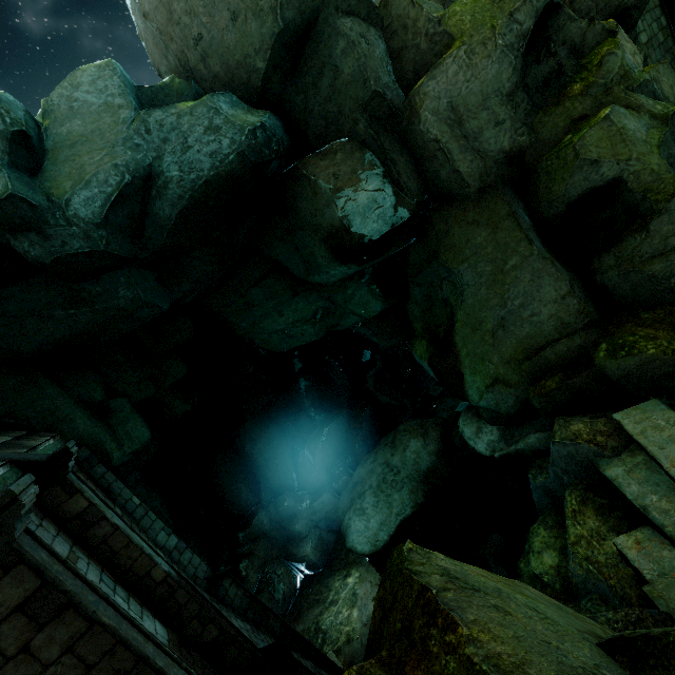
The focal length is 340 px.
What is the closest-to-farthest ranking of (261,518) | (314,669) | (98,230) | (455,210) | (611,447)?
1. (611,447)
2. (98,230)
3. (455,210)
4. (314,669)
5. (261,518)

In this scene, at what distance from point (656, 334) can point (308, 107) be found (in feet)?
29.5

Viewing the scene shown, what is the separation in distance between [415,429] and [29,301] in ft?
43.3

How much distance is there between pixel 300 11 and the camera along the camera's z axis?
6871mm

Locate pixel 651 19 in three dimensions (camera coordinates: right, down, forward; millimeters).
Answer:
(12384, -12550, 13320)

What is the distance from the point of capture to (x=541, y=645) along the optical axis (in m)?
1.86

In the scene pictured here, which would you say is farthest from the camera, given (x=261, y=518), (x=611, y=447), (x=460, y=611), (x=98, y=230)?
(x=261, y=518)

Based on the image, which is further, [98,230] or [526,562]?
[526,562]

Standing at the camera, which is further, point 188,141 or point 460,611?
point 188,141

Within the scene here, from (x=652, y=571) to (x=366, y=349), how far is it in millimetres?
22526

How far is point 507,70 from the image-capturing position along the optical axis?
295 inches

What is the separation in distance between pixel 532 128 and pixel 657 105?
93.7 inches

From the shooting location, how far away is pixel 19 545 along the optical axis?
3322mm

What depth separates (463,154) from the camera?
324 inches

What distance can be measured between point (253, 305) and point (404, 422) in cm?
851

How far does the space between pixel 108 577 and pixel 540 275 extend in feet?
34.6

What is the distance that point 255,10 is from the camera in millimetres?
6867

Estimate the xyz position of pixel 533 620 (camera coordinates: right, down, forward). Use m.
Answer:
(1.26, 1.83, 2.18)

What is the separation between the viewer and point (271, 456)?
20.6 metres

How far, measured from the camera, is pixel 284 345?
14.1m

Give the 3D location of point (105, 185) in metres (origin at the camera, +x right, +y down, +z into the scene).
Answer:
(-4.92, -3.24, 7.17)

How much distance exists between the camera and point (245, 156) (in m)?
7.73

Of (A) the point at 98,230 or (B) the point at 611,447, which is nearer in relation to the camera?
(B) the point at 611,447
